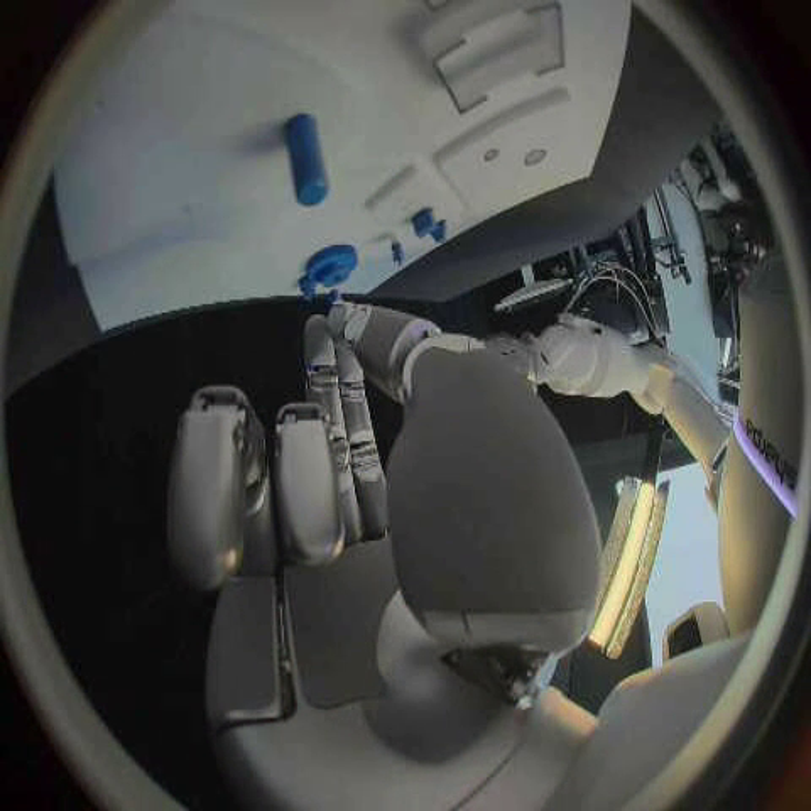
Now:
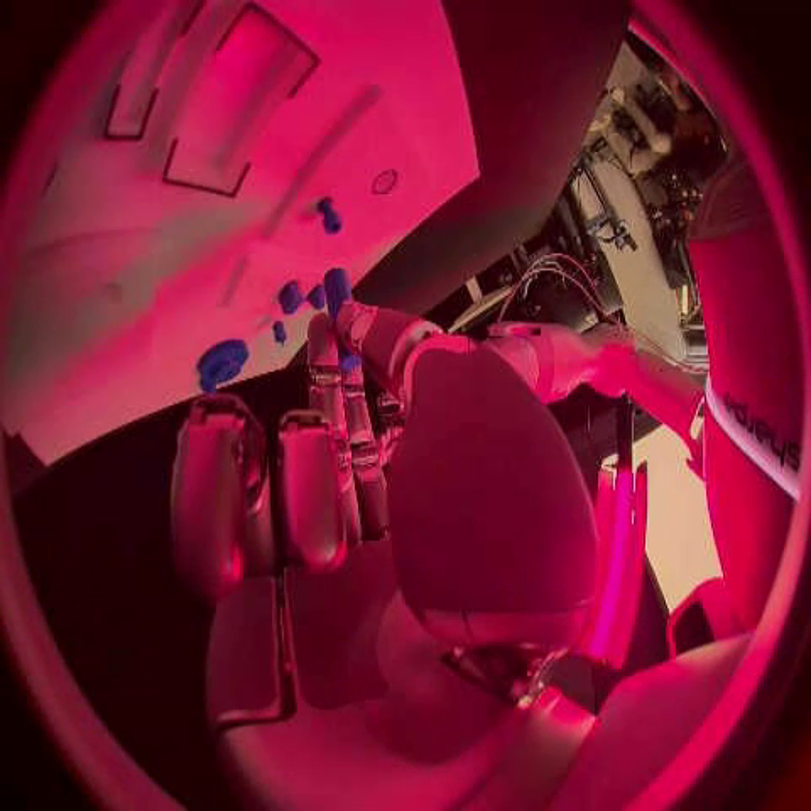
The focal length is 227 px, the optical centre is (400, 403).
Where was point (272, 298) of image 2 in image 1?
[408, 216]
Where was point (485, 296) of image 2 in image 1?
[537, 283]
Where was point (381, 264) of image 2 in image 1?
[487, 222]
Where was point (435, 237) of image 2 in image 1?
[534, 214]
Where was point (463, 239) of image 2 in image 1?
[552, 223]
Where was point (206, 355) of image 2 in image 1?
[320, 254]
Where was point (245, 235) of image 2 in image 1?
[423, 149]
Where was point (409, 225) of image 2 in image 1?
[525, 197]
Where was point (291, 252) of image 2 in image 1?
[444, 182]
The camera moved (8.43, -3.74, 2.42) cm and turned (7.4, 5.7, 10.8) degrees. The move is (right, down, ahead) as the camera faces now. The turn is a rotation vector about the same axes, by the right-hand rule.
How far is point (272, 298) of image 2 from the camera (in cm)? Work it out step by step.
In image 1: (408, 216)
Lens distortion: too large to triangulate
Estimated depth ≈ 19.3 cm
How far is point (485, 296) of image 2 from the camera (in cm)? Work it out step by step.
In image 1: (537, 283)
Lens distortion: too large to triangulate
Estimated depth ≈ 145.2 cm
